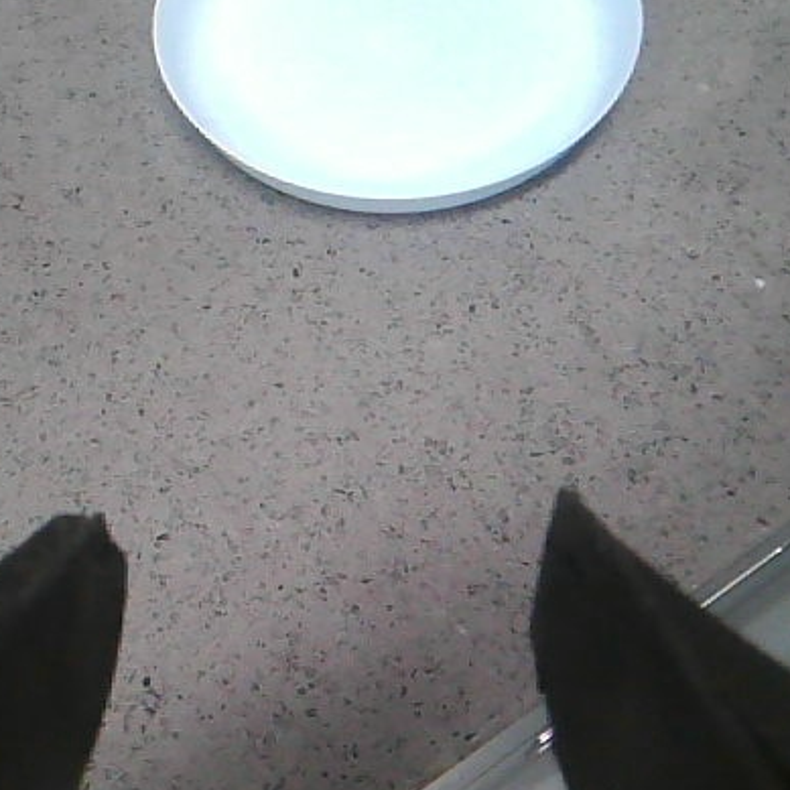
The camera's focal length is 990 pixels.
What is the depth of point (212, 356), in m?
0.329
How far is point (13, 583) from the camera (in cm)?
9.7
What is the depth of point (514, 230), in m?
0.349
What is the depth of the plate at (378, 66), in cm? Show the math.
True size ≈ 17.3 cm
Edge pixels: (159, 66), (632, 66)
Size in pixels = 632 - 159 = 473 px
Depth = focal length × true size / size in pixels = 990 × 17.3 / 473 = 36.2 cm
